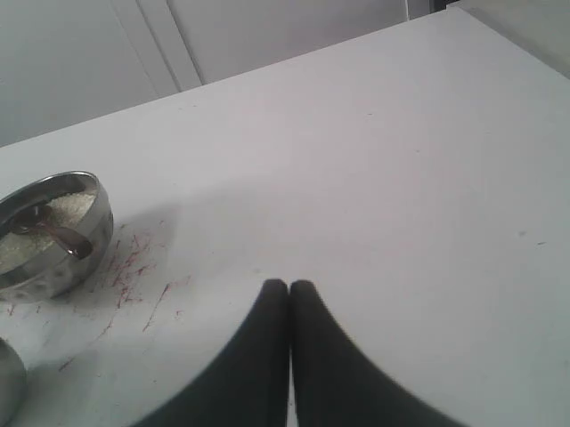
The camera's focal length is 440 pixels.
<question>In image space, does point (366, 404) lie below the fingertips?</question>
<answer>yes</answer>
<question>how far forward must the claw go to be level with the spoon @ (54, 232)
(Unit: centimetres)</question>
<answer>22.8</answer>
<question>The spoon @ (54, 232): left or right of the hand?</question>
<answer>left</answer>
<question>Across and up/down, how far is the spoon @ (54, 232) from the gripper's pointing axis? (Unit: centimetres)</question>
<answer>left 18.5 and down 8.2</answer>
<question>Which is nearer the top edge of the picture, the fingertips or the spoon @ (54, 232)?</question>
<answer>the spoon @ (54, 232)</answer>
